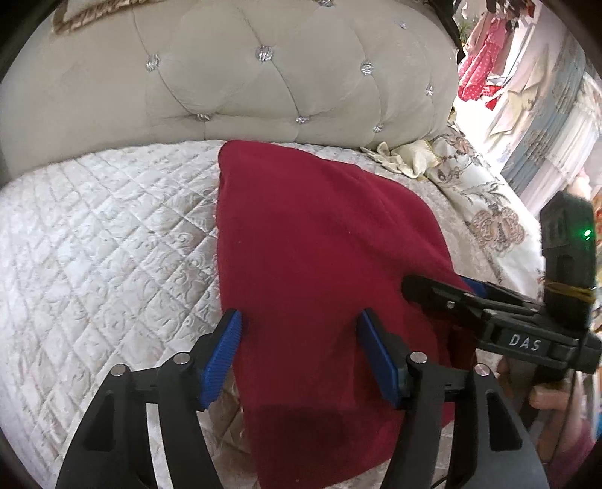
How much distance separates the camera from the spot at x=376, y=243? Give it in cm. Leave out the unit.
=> 15.0
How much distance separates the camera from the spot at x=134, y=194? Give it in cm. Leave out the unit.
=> 20.2
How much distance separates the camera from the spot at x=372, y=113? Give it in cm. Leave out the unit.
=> 34.3
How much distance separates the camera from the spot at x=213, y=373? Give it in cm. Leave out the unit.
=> 7.0
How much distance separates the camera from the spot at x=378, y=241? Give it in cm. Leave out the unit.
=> 15.0
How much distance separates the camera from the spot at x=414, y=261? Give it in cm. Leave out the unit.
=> 14.9
